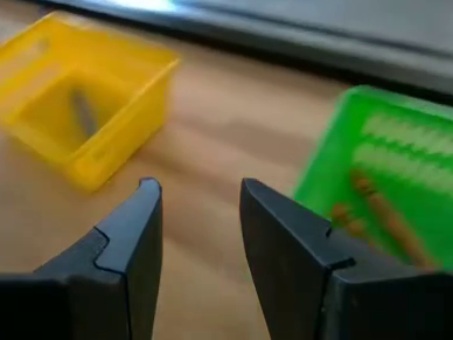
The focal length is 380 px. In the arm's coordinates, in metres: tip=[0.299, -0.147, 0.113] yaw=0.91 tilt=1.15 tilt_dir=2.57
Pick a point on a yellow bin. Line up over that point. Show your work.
Yellow bin: at (68, 84)
Spot straight below the gripper: (235, 331)
Gap right in the image: about -0.130 m
Gap up in the image: about 0.217 m
Image right, in the arm's axes = (cos(yaw), sin(yaw)) = (cos(0.91), sin(0.91)) = (0.614, 0.790)
Image up, in the arm's axes = (-sin(yaw), cos(yaw)) = (-0.790, 0.614)
Move = gap right * image right + gap up * image up = -0.130 * (0.614, 0.790) + 0.217 * (-0.790, 0.614) = (-0.251, 0.031) m
Target = tip + move = (0.299, -0.147) + (-0.251, 0.031) = (0.048, -0.116) m
Length of the move = sqrt((-0.251)^2 + 0.031^2) = 0.253 m
Lined up already (within 0.02 m)? 0.253 >= 0.02, so no
